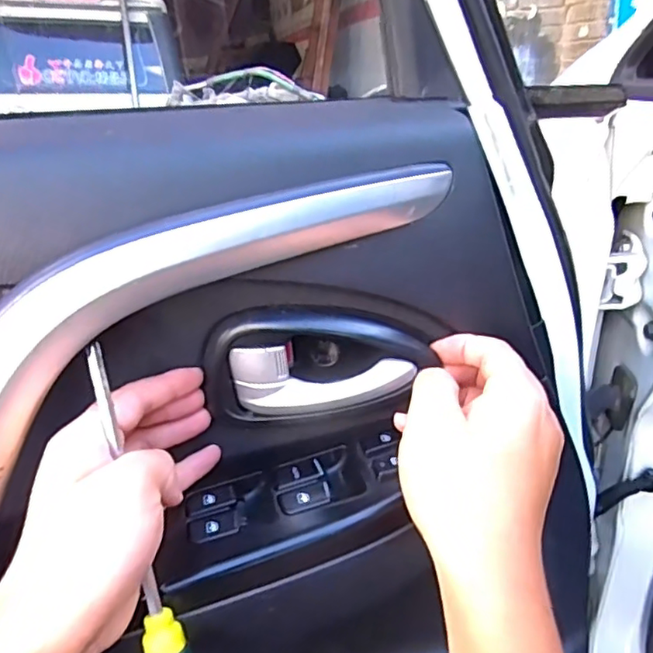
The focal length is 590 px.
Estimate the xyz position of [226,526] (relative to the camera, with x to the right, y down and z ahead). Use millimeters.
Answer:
(-57, 113, 337)

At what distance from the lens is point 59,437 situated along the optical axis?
29.1 cm

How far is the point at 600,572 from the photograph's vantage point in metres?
0.667

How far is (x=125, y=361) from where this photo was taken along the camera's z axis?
13.14 inches

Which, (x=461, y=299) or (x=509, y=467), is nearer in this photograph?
(x=509, y=467)

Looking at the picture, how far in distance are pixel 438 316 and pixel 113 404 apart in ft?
0.610

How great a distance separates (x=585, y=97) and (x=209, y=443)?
13.47 inches

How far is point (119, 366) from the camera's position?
1.092 ft

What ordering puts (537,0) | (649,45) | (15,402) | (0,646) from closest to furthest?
(0,646) → (15,402) → (649,45) → (537,0)

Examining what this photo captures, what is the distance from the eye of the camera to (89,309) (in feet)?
0.914

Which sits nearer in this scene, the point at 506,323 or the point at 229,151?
the point at 229,151

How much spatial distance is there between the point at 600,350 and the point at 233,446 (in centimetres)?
43.3

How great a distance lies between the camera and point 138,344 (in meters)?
0.332

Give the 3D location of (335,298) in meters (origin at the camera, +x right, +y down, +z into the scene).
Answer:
(0.005, -0.016, 0.341)

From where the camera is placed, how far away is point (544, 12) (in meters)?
2.231

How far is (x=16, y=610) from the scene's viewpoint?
0.826ft

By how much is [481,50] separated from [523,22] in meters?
2.226

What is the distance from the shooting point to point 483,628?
0.258 meters

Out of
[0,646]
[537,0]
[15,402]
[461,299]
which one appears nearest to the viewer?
[0,646]

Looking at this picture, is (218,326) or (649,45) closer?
(218,326)

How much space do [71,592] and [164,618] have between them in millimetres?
66

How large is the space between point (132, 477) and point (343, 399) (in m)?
0.133

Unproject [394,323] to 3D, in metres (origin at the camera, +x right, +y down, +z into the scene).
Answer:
(0.040, -0.002, 0.354)
